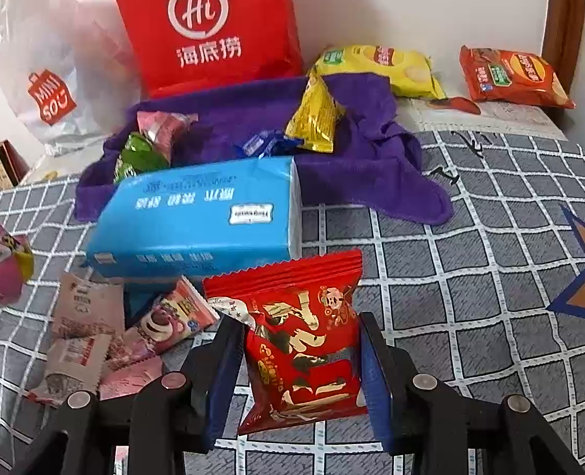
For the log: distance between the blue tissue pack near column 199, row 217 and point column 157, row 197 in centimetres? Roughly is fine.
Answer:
4
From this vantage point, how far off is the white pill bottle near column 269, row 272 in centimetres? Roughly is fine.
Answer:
white pill bottle not visible
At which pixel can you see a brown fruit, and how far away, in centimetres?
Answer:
not visible
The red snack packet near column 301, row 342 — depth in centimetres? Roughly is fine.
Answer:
10
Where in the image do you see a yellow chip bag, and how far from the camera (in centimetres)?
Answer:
column 377, row 67, 39 centimetres
